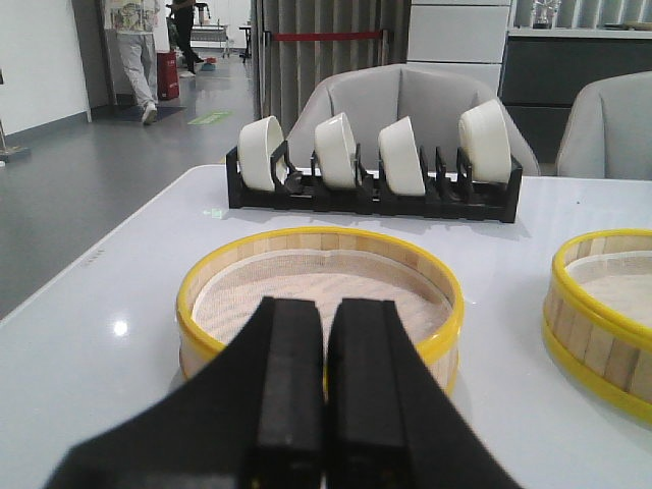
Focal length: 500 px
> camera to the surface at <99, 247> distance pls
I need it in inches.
23.5
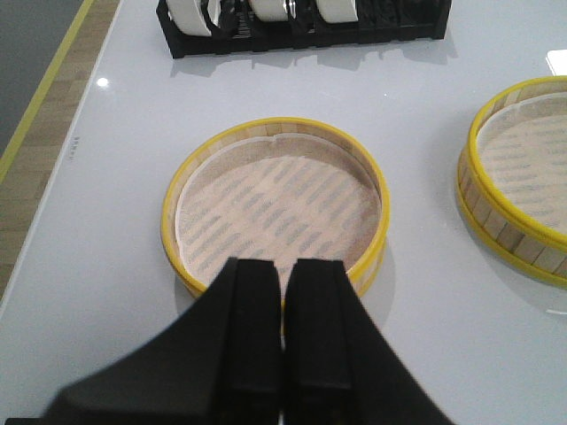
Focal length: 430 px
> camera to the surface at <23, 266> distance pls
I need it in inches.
18.8
